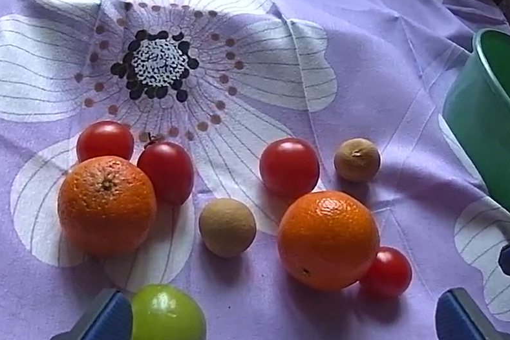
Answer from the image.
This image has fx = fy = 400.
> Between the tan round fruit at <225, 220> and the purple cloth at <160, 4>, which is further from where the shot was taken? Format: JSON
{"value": "purple cloth"}
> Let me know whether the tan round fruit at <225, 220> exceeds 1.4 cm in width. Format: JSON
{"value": true}
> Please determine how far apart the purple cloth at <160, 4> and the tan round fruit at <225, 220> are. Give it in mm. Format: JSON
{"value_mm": 152}
